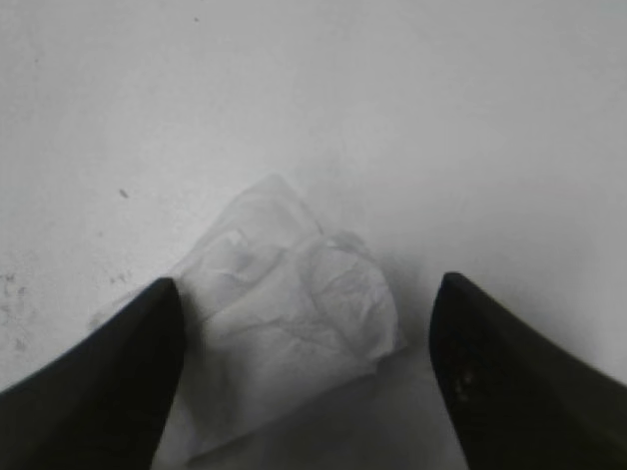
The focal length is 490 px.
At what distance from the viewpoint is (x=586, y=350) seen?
0.391 ft

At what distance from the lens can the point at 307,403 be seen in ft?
0.377

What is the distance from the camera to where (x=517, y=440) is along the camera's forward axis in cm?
8.3

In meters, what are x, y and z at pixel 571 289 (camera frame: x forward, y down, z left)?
(0.119, 0.013, -0.062)

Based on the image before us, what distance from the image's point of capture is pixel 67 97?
0.379 feet

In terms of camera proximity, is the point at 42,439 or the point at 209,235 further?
the point at 209,235

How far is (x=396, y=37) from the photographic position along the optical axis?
0.119m

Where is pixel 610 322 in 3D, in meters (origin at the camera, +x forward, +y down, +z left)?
(0.119, 0.021, -0.071)

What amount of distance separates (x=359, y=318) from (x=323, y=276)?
0.040ft

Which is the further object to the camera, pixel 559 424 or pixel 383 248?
pixel 383 248

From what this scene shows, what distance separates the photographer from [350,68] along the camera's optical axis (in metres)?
0.119

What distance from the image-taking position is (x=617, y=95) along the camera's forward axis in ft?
0.398

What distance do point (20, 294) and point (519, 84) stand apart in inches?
5.06

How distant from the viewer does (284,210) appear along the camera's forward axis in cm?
11.6

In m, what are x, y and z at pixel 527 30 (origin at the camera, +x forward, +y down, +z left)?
(0.121, -0.051, -0.053)

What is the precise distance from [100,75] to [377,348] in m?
0.091

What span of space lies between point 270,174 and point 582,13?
88mm

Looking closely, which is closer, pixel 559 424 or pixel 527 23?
pixel 559 424

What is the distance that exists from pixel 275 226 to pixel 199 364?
3.6 cm

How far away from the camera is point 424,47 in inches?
4.71
